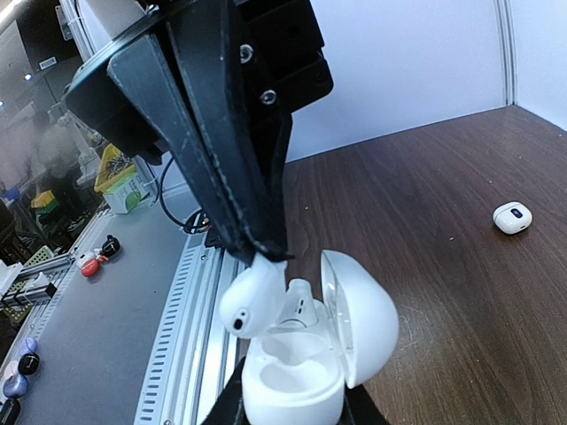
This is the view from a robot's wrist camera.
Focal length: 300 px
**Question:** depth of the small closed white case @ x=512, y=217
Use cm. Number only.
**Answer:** 31.3

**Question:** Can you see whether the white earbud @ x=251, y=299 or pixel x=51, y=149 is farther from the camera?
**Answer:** pixel x=51, y=149

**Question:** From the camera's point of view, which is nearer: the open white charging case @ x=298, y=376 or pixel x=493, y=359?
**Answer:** open white charging case @ x=298, y=376

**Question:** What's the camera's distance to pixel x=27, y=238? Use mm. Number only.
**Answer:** 2229

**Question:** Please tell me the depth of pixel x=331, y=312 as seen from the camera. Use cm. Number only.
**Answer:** 8.1

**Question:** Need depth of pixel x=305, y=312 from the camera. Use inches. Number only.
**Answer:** 3.1

